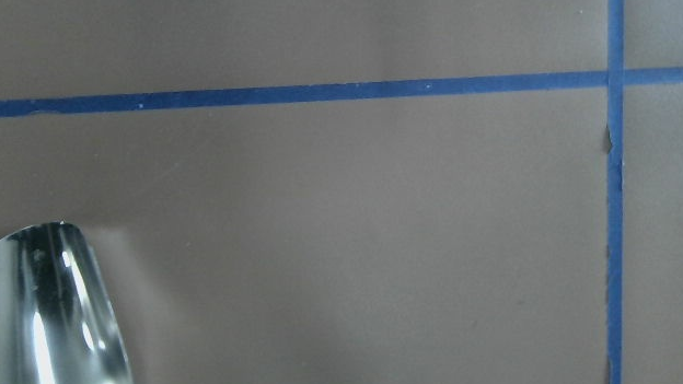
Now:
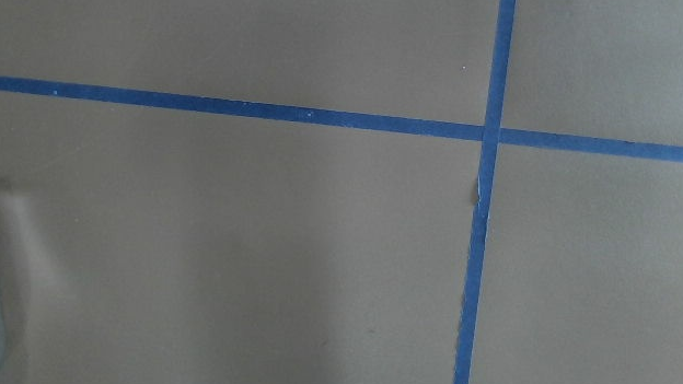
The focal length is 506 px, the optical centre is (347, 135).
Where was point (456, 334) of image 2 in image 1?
[606, 287]
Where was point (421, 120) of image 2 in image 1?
[545, 74]
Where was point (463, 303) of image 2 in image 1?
[608, 255]
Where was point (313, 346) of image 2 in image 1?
[464, 328]
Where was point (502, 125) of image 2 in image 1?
[626, 66]
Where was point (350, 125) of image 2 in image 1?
[472, 91]
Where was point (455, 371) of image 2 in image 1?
[609, 324]
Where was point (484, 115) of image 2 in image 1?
[606, 59]
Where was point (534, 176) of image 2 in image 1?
[662, 114]
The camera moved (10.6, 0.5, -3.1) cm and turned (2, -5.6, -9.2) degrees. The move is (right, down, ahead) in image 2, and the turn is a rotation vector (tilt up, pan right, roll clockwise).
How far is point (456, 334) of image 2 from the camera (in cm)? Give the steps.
Same point in image 1: (606, 287)
Lens distortion: small
With the camera's turn undone = (606, 287) rotated by (-2, 5.6, 9.2) degrees = (644, 362)
Disparity in x = 644 - 456 = 188 px
Pixels from centre = 644 - 347 = 297 px
Depth = (focal length * move right - pixels from centre * move ahead) / disparity = (506 * 10.6 - 297 * (-3.1)) / 188 = (5363.6 - (-920.7)) / 188 = 6284.3 / 188 = 33.4 cm
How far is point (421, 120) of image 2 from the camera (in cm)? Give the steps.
Same point in image 1: (545, 74)
Lens distortion: small
With the camera's turn undone = (545, 74) rotated by (-2, 5.6, 9.2) degrees = (610, 127)
Disparity in x = 610 - 421 = 189 px
Pixels from centre = 610 - 347 = 263 px
Depth = (focal length * move right - pixels from centre * move ahead) / disparity = (506 * 10.6 - 263 * (-3.1)) / 189 = (5363.6 - (-815.3)) / 189 = 6178.9 / 189 = 32.7 cm
